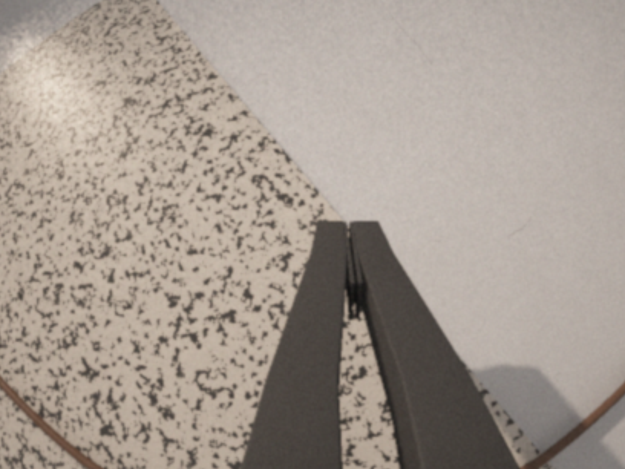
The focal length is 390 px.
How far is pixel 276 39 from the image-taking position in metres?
0.24

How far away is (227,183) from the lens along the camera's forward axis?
204mm

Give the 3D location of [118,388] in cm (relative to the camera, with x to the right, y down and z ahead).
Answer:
(-9.7, 7.9, 17.1)

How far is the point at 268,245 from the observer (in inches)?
7.52

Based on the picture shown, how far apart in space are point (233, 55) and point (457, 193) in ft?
0.55

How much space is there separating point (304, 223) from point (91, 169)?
14.0cm

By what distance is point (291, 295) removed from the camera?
0.598ft

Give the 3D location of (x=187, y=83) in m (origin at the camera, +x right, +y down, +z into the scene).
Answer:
(-0.082, -0.096, 0.231)

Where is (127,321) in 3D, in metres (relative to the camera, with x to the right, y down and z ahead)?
(-0.094, 0.046, 0.182)

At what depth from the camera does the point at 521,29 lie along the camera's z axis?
0.768ft

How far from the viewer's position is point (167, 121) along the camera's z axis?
0.22 m

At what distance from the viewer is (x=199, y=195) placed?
0.20m

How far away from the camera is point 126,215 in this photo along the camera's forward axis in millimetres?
202

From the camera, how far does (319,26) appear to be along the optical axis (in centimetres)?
24.2
